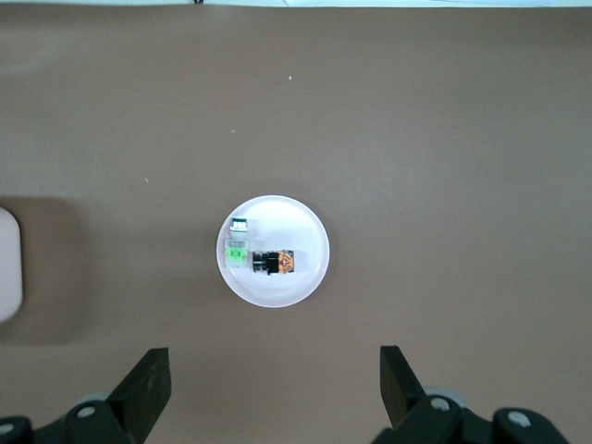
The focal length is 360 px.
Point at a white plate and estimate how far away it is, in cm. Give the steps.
Pixel: (282, 224)
Edges: (233, 211), (312, 290)
Span in pixels = √((312 - 233)² + (290 - 211)²) = 112 px
Actual span ≈ 18.4 cm
Distance from the camera = focal length · actual span / span in pixels = 360 · 18.4 / 112 = 59.1 cm
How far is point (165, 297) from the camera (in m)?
0.610
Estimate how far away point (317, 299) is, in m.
0.606
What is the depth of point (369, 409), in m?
0.613
